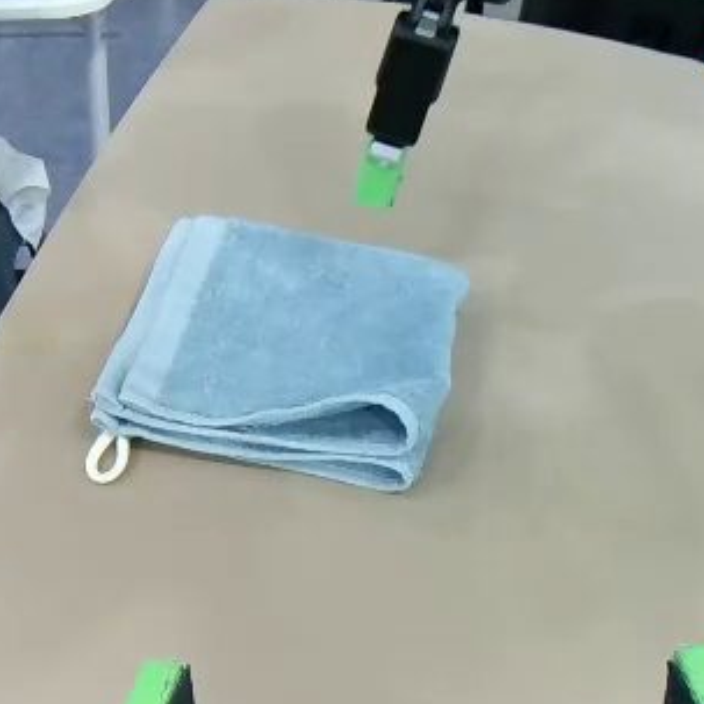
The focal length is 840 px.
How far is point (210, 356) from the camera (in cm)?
46.6
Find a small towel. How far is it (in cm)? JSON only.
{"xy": [284, 349], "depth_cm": 47.9}
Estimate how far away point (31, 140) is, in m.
2.15
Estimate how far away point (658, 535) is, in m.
0.43
